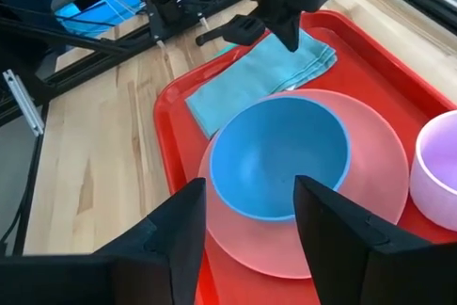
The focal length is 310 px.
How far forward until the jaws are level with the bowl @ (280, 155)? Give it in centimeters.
25.5 cm from the fingertips.
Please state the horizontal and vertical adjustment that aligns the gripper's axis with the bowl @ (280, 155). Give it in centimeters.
It's 6.5 cm right and 10.2 cm down in the gripper's frame.
